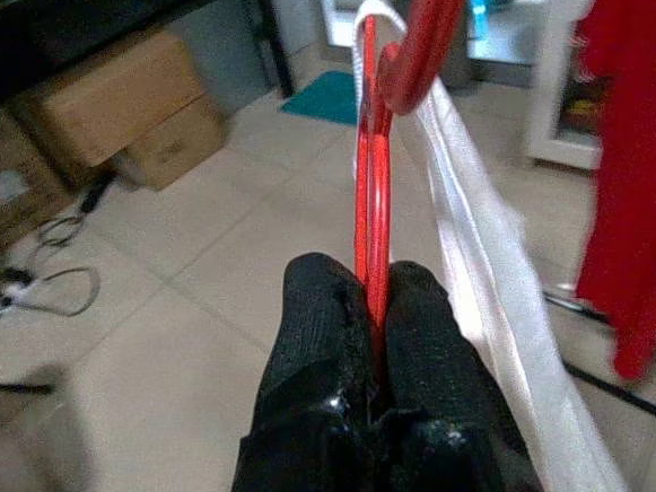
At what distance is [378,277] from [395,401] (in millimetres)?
23

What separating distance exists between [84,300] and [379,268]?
1.38m

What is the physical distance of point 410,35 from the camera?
6.0 cm

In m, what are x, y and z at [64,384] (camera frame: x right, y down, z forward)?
(-0.623, 0.327, 1.082)

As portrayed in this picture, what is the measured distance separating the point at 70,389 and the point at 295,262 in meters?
1.19

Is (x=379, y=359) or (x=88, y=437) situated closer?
(x=379, y=359)

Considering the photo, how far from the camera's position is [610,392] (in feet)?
2.81

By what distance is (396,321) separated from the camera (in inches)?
2.90

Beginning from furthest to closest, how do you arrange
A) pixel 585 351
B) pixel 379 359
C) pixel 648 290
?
pixel 585 351 → pixel 648 290 → pixel 379 359

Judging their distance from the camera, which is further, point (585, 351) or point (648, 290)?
point (585, 351)

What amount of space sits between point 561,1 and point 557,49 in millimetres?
100

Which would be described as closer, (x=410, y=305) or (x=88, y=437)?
(x=410, y=305)

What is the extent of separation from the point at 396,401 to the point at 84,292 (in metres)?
1.41

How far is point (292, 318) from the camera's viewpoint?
0.238 ft

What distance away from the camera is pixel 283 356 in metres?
0.07

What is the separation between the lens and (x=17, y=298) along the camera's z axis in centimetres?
133.3

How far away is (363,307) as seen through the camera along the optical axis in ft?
0.24

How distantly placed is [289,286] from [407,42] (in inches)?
1.77

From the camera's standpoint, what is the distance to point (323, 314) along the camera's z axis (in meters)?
0.07

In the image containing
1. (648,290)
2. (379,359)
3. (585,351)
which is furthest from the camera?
(585,351)

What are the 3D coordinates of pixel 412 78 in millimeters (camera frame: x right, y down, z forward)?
(12, -23, 62)

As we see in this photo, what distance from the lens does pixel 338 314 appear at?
0.233 ft

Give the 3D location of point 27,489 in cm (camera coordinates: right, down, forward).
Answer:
(-61.8, 50.0, 94.8)
